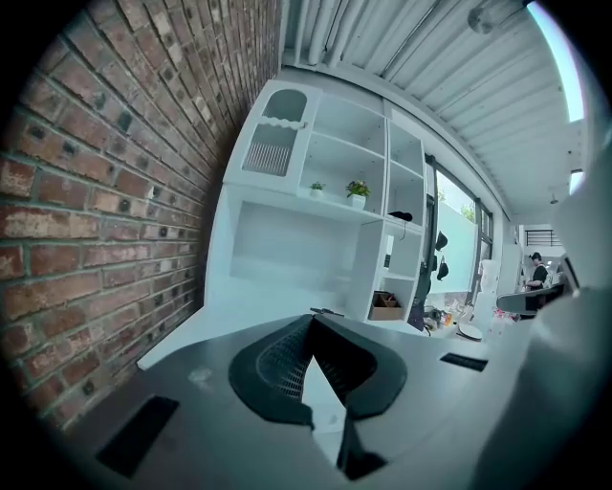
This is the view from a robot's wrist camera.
Query: The point at (344,183) nearer to the lens than the point at (313,205)?
(A) No
(B) Yes
Result: (A) No
Query: What is the depth value of the point at (221,322)?
(A) 419 mm
(B) 271 mm
Result: (A) 419 mm
Query: Can you tell how far the point at (244,299) is from the camera?
(A) 655 mm
(B) 174 mm
(C) 338 mm
Result: (A) 655 mm
Query: How far is the point at (425,217) located from the point at (221,322)?
(A) 1053 mm
(B) 2061 mm
(C) 4035 mm
Result: (A) 1053 mm
Query: Taking 510 mm as the threshold, is the point at (221,168) beyond it from the camera?
(A) No
(B) Yes
Result: (B) Yes
Query: So which is further, the point at (279,364) or the point at (425,217)?
(A) the point at (425,217)
(B) the point at (279,364)
Result: (A) the point at (425,217)
Query: Tell me the distance between the point at (344,183) and the point at (221,168).
(A) 711 mm
(B) 347 mm
Result: (A) 711 mm
